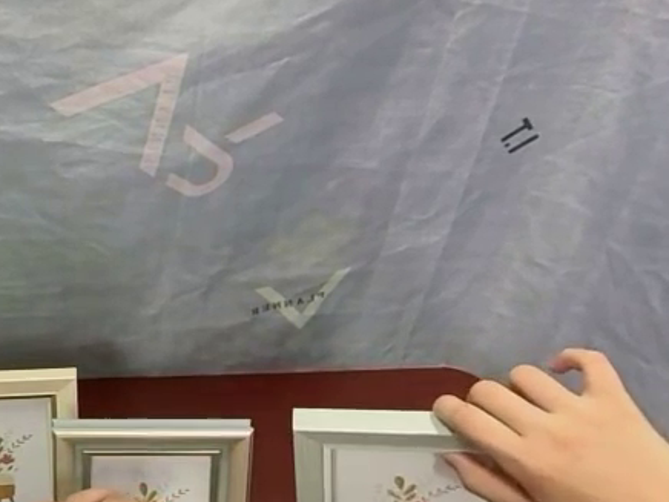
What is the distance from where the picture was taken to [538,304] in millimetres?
886

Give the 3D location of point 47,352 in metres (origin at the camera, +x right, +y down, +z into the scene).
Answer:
(-0.315, 0.125, 0.765)

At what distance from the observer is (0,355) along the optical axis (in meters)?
0.740

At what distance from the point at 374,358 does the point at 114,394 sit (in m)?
0.328

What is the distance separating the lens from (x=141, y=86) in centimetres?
57.3

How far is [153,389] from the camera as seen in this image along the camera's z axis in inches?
33.06

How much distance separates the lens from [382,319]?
2.944ft

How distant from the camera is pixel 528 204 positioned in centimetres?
82.9

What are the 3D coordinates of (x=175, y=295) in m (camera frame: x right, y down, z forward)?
(-0.162, 0.051, 0.751)

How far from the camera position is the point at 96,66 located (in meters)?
0.555

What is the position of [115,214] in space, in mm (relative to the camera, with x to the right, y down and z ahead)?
(-197, -40, 651)

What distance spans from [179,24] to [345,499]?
401 millimetres

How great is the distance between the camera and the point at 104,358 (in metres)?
0.794

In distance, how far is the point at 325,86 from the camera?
0.656 m
